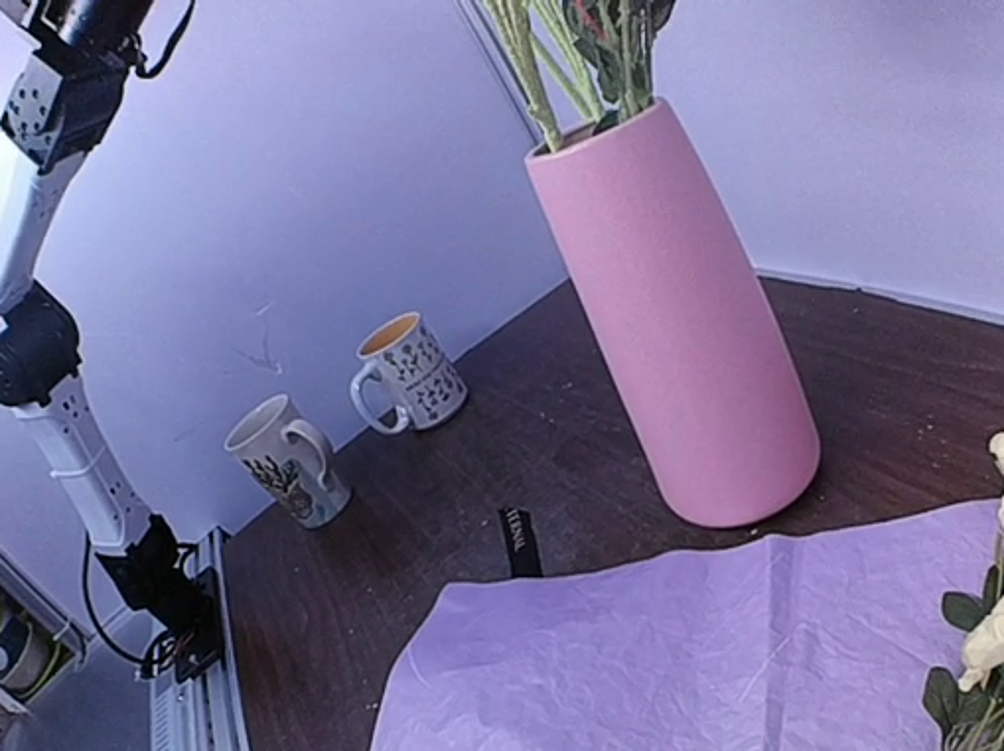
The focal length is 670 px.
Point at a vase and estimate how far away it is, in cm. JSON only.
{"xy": [685, 330], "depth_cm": 35.8}
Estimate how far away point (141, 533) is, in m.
0.61
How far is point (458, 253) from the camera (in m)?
0.93
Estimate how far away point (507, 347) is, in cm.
86.5
